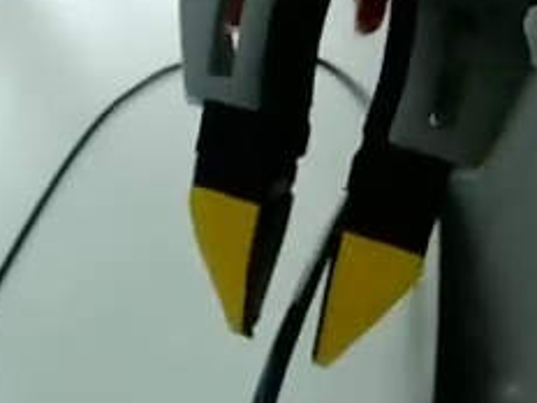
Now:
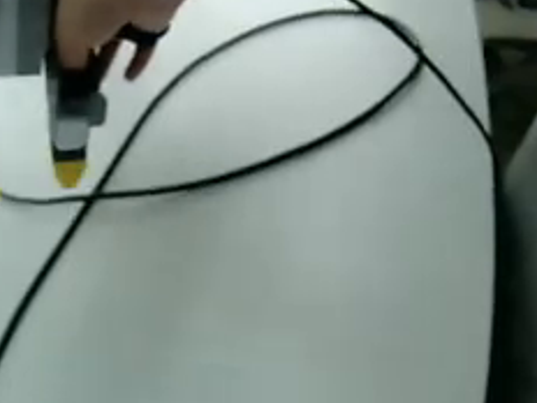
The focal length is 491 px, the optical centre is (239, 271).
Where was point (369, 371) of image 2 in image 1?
[319, 372]
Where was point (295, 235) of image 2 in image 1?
hidden
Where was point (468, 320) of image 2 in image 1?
[418, 315]
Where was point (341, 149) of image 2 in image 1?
hidden
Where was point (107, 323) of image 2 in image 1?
[59, 335]
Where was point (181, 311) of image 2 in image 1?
[131, 320]
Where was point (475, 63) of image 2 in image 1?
hidden
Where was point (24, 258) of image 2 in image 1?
out of view
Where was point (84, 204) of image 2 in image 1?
[34, 217]
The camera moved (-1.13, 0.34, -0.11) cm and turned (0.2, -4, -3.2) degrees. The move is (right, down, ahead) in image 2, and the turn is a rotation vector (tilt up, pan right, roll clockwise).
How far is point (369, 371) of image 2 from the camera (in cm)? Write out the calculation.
In image 1: (319, 372)
Lens distortion: too large to triangulate
Depth ≈ 23.4 cm
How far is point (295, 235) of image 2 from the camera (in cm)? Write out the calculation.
In image 1: hidden, so can't triangulate
Depth ≈ 30.5 cm
